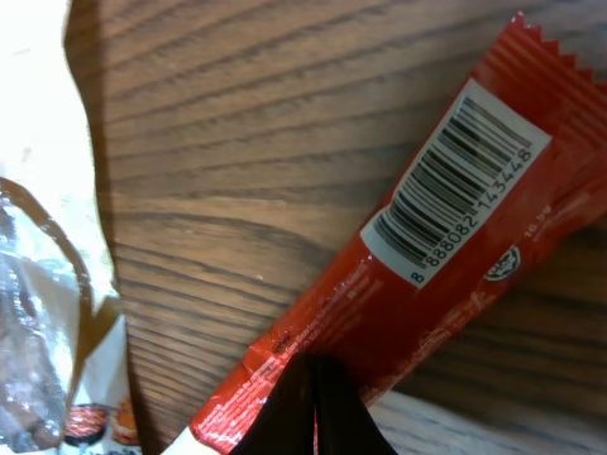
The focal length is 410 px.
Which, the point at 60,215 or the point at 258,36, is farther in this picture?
the point at 60,215

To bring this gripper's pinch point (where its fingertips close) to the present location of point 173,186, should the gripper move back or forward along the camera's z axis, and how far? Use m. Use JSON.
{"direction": "forward", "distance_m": 0.023}

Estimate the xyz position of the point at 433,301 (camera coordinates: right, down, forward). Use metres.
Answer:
(0.025, 0.014, 0.078)

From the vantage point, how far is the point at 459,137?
0.069 metres

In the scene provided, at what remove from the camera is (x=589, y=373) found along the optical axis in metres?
0.075

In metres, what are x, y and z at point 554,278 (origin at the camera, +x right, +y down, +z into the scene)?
(0.047, 0.010, 0.074)

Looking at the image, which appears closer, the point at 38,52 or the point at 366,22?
the point at 366,22

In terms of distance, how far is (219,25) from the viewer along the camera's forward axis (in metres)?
0.100

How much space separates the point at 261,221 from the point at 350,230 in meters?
0.025

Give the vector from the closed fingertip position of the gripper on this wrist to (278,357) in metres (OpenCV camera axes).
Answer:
(-0.009, -0.004, 0.002)

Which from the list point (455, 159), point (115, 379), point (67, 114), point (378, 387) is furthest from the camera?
point (115, 379)

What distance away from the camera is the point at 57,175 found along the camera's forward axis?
123 mm

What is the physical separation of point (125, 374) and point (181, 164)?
0.079m

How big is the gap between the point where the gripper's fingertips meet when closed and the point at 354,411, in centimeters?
3.0

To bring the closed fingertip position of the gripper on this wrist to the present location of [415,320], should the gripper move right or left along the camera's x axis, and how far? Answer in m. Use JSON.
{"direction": "right", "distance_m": 0.018}

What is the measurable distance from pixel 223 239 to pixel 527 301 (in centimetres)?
7.5

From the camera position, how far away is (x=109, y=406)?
5.49 inches

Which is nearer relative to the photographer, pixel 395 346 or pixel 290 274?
pixel 395 346

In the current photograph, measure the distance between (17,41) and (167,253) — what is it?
7.0 cm

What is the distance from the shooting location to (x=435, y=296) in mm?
77

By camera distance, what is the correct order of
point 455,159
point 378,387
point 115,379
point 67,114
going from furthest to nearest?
point 115,379
point 67,114
point 378,387
point 455,159

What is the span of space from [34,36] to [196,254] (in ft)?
0.236

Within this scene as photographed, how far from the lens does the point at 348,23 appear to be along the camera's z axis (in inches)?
3.31

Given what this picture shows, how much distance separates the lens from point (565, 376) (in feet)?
0.253

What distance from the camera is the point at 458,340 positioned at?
8.6 cm

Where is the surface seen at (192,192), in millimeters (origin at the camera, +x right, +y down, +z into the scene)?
(-30, -10, 115)
